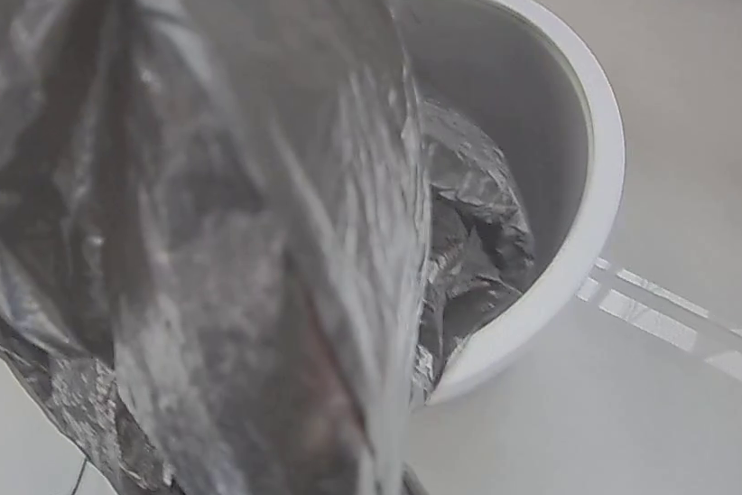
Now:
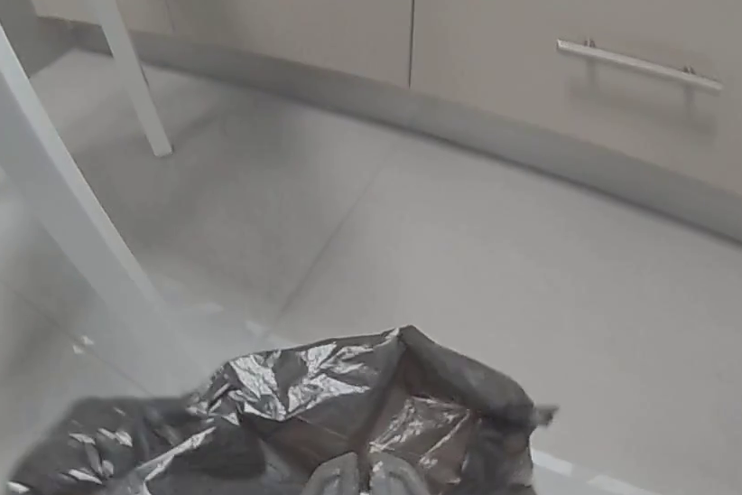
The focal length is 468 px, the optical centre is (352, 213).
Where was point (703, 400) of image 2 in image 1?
out of view
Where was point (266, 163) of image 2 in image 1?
out of view
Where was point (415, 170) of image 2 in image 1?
out of view
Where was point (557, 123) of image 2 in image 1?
out of view
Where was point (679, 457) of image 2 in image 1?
[740, 176]
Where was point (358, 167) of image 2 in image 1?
out of view
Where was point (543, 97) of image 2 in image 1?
out of view
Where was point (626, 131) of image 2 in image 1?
out of view
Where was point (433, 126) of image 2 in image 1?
out of view
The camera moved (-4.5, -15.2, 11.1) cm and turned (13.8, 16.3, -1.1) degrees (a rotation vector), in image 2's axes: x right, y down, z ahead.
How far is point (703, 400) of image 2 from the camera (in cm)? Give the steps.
Match in image 1: out of view, so can't triangulate
Depth ≈ 37.4 cm
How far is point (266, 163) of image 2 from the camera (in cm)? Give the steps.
Match in image 1: out of view, so can't triangulate
Depth ≈ 62.8 cm
